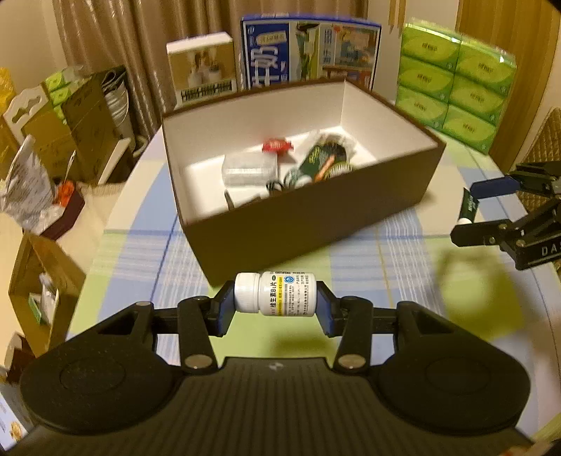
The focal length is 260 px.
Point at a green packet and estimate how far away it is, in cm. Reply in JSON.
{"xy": [429, 79], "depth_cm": 44.1}
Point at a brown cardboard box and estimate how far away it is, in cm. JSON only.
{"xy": [259, 235], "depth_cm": 25.4}
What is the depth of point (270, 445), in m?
0.035
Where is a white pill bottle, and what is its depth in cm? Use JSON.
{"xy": [279, 293], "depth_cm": 13.7}
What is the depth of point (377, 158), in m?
0.437
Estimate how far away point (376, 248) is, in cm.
32.7
